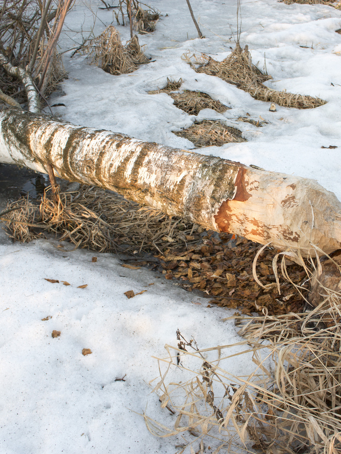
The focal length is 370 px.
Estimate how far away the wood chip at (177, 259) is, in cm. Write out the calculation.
Opposite edges: (163, 259), (190, 258)
Actual size ≈ 17.3 cm
Size in pixels = sqrt((190 - 163)^2 + (259 - 258)^2) = 27 px
Depth = focal length * actual size / size in pixels = 370 * 17.3 / 27 = 237.1 cm
